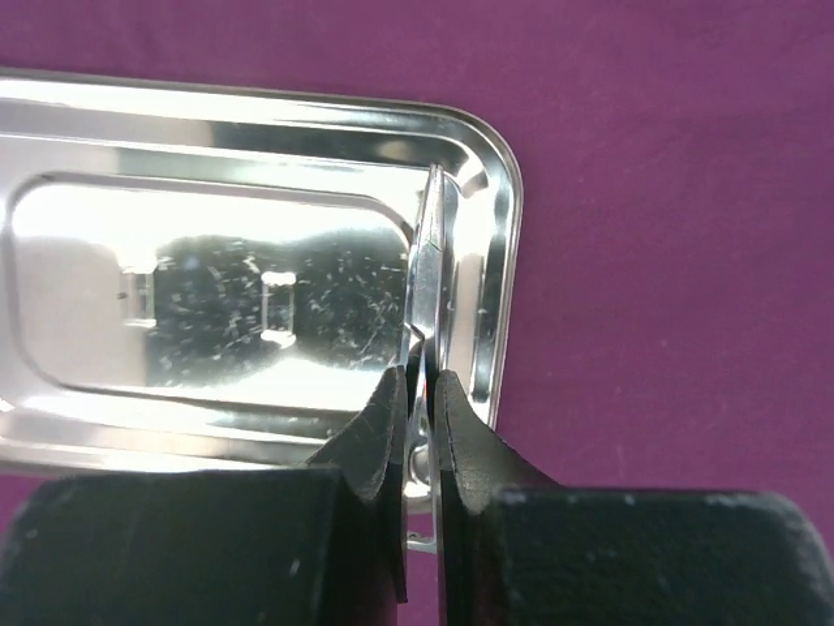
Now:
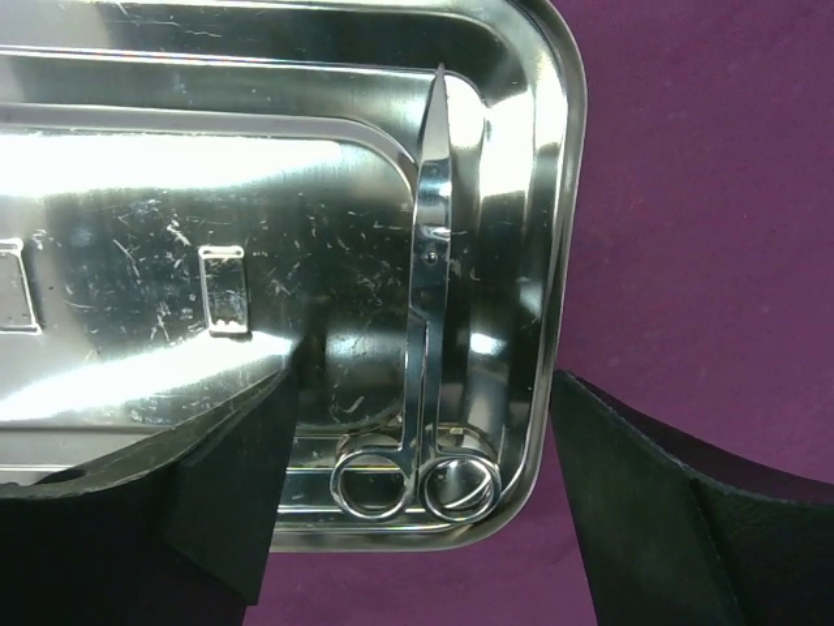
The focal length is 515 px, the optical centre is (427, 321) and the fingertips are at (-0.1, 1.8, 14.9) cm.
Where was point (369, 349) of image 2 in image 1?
[374, 353]
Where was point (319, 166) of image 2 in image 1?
[347, 226]
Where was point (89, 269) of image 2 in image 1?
[191, 285]
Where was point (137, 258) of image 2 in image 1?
[223, 280]
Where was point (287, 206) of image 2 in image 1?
[325, 251]
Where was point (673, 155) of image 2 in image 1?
[586, 228]
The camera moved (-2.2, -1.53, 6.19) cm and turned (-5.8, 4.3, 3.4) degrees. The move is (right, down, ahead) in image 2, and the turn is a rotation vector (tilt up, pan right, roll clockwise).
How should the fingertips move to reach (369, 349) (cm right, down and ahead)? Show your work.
In image 1: (374, 353)
Lens distortion: small
Without the rotation = (374, 353) rotated by (5.8, -4.3, -3.4) degrees = (335, 305)
Disparity in y = 305 - 349 = -44 px
Pixels from centre = 305 - 321 = -16 px
Depth = (focal length * move down - pixels from centre * move ahead) / disparity = (515 * (-1.53) - (-16) * 6.19) / (-44) = (-787.95 - (-99.04)) / (-44) = -688.91 / (-44) = 15.7 cm
Right of the camera = (x - centre x) * depth / focal length = (369 - 427) * 15.7 / 515 = -1.8 cm
Down from the camera = (y - centre y) * depth / focal length = (349 - 321) * 15.7 / 515 = 0.9 cm
From the fingertips = (right, down, depth) - fingertips = (-1.8, 0.9, 15.7) - (-0.1, 1.8, 14.9) = (-1.7, -0.9, 0.8) cm
Would the fingertips close on that exact spot? maybe
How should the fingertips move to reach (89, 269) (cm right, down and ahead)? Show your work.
In image 1: (191, 285)
Lens distortion: small
Without the rotation = (191, 285) rotated by (5.8, -4.3, -3.4) degrees = (136, 246)
Disparity in x = 136 - 89 = 47 px
Pixels from centre = 136 - 427 = -291 px
Depth = (focal length * move right - pixels from centre * move ahead) / disparity = (515 * (-2.2) - (-291) * 6.19) / 47 = (-1133 - (-1801.29)) / 47 = 668.29 / 47 = 14.2 cm
Right of the camera = (x - centre x) * depth / focal length = (89 - 427) * 14.2 / 515 = -9.3 cm
Down from the camera = (y - centre y) * depth / focal length = (269 - 321) * 14.2 / 515 = -1.4 cm
From the fingertips = (right, down, depth) - fingertips = (-9.3, -1.4, 14.2) - (-0.1, 1.8, 14.9) = (-9.2, -3.2, -0.7) cm
Would the fingertips close on that exact spot? no
